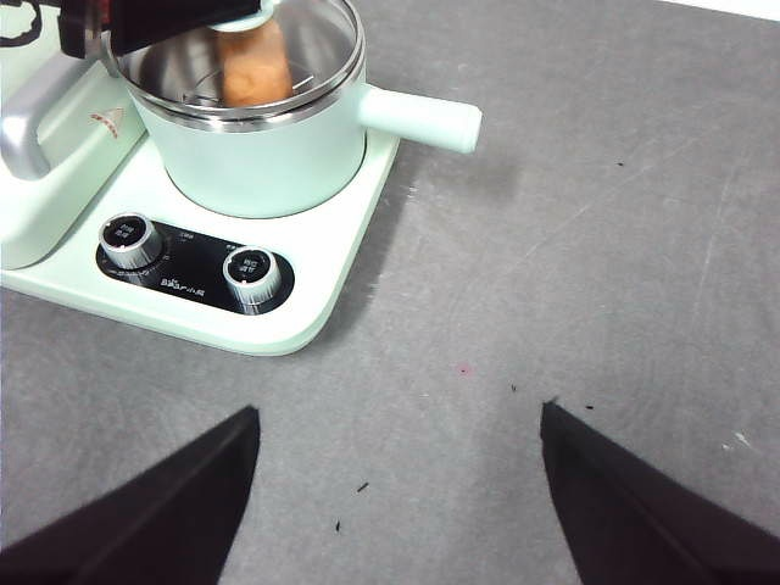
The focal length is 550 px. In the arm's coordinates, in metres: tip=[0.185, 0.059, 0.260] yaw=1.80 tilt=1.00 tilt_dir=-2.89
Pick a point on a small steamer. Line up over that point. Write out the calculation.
Small steamer: pixel (274, 151)
Where the gripper would land: below the image
Gap right in the image: about -0.083 m
Gap up in the image: about 0.221 m
Image right, in the arm's axes = (cos(yaw), sin(yaw)) = (cos(1.80), sin(1.80)) = (-0.227, 0.974)
Image up, in the arm's axes = (-sin(yaw), cos(yaw)) = (-0.974, -0.227)
Move = gap right * image right + gap up * image up = -0.083 * (-0.227, 0.974) + 0.221 * (-0.974, -0.227) = (-0.196, -0.131) m
New position = tip + move = (0.185, 0.059) + (-0.196, -0.131) = (-0.011, -0.072) m
Distance to move = sqrt((-0.196)^2 + (-0.131)^2) = 0.236 m
Lined up already (within 0.02 m)? 0.236 >= 0.02, so no
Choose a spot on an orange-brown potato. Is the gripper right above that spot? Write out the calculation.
Orange-brown potato: pixel (254, 67)
Where the gripper would land: below the image
Gap right in the image: about -0.099 m
Gap up in the image: about 0.272 m
Image right, in the arm's axes = (cos(yaw), sin(yaw)) = (cos(1.80), sin(1.80)) = (-0.227, 0.974)
Image up, in the arm's axes = (-sin(yaw), cos(yaw)) = (-0.974, -0.227)
Move = gap right * image right + gap up * image up = -0.099 * (-0.227, 0.974) + 0.272 * (-0.974, -0.227) = (-0.242, -0.158) m
New position = tip + move = (0.185, 0.059) + (-0.242, -0.158) = (-0.057, -0.099) m
Distance to move = sqrt((-0.242)^2 + (-0.158)^2) = 0.289 m
Lined up (within 0.02 m)? 0.289 >= 0.02, so no
